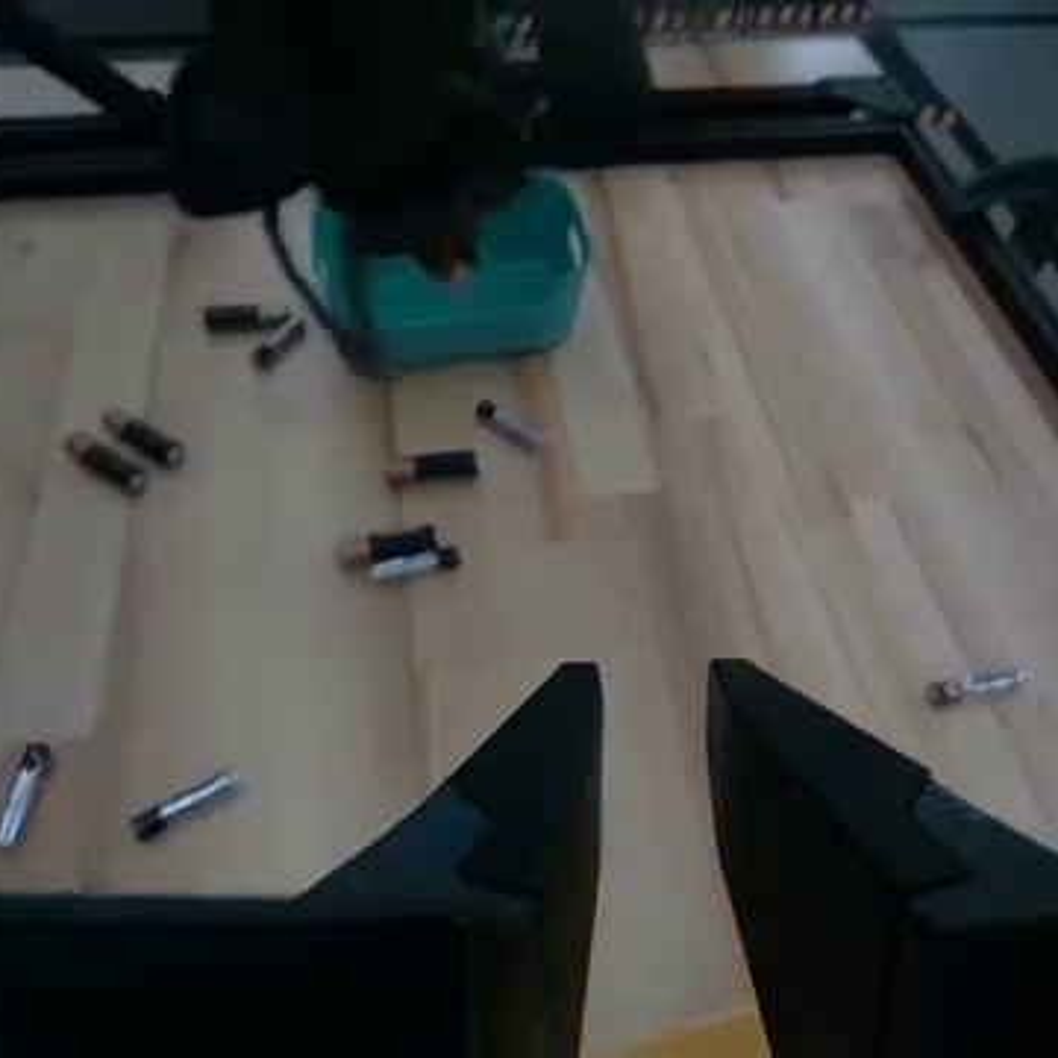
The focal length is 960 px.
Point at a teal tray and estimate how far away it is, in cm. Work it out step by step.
Position in the image: (501, 318)
Endpoints: (323, 299), (590, 255)
Apparent size = √((590 - 323)² + (299 - 255)²) = 271 px
Physical size ≈ 15.7 cm
Distance = focal length × physical size / apparent size = 960 × 15.7 / 271 = 55.6 cm
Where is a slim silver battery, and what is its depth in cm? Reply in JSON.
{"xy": [36, 759], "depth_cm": 39.0}
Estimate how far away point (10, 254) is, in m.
0.603
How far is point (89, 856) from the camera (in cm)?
37.3
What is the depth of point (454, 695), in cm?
42.4
